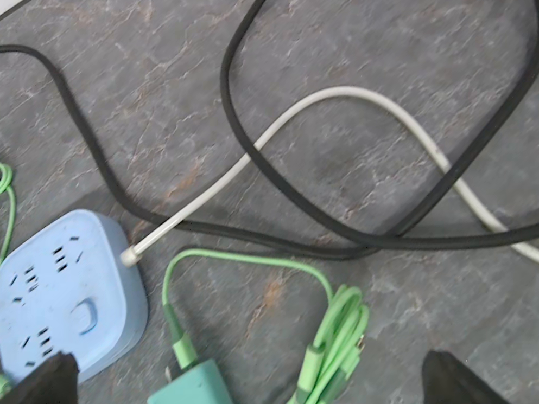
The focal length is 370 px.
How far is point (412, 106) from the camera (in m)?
0.244
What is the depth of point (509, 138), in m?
0.220
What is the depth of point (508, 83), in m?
0.230
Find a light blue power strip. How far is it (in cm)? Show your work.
Pixel: (71, 306)
Edge pixels: (51, 224), (84, 380)
Apparent size = √((84 - 51)² + (380 - 224)²) = 159 px
Actual size ≈ 10.0 cm
Distance from the camera = focal length · actual size / apparent size = 370 · 10.0 / 159 = 23.3 cm
